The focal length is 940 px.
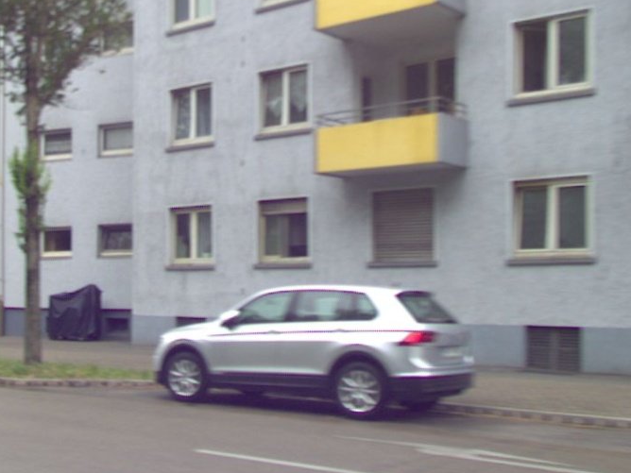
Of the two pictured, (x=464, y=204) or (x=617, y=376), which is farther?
(x=464, y=204)

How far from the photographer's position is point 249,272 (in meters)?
20.3

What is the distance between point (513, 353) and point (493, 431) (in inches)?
240

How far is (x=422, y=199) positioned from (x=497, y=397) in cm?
540

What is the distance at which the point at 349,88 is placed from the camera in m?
19.1

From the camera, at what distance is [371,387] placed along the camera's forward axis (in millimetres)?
11233

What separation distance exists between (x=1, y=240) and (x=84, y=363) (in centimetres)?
882

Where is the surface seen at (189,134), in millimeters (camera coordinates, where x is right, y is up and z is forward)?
(-3005, 2347, 22131)

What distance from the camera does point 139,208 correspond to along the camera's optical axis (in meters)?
22.3

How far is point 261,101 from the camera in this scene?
2053 centimetres

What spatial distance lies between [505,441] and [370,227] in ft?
28.3

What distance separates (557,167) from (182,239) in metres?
9.00

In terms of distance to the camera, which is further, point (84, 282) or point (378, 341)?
point (84, 282)

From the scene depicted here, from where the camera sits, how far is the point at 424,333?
11.2 meters

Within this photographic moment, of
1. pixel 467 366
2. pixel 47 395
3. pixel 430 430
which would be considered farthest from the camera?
pixel 47 395

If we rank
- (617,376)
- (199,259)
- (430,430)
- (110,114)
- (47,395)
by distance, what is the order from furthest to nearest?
(110,114)
(199,259)
(617,376)
(47,395)
(430,430)

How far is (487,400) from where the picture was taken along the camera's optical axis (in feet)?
44.4

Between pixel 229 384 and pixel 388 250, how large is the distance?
6.99 meters

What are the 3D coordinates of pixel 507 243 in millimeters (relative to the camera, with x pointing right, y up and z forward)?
(3278, -121, 17134)

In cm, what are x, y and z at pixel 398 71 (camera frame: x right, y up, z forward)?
(162, 326, 1979)

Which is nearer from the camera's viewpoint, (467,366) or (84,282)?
(467,366)

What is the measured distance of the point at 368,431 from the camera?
35.9 feet

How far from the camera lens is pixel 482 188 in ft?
57.2
